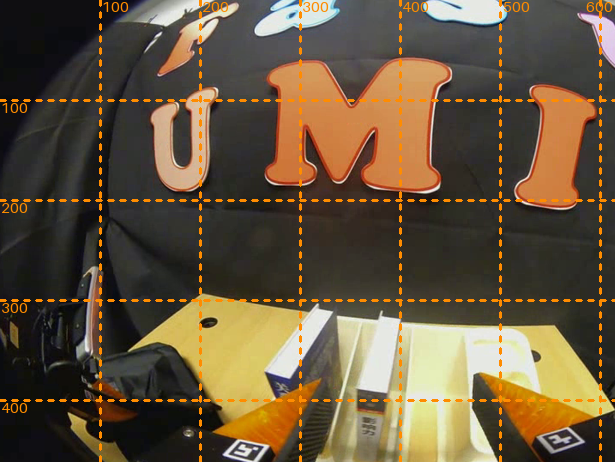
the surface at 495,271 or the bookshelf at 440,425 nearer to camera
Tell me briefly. The bookshelf at 440,425, it seems.
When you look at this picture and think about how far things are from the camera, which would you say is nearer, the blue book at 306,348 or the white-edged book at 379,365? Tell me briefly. The nearer one is the white-edged book.
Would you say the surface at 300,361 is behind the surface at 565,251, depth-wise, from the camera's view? nope
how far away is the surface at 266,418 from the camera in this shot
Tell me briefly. Around 0.10 m.
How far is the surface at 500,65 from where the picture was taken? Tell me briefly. The camera is 0.33 m from the surface at 500,65.
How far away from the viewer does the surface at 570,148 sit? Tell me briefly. Somewhere near 0.32 m.
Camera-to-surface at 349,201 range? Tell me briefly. It's about 0.55 m away.
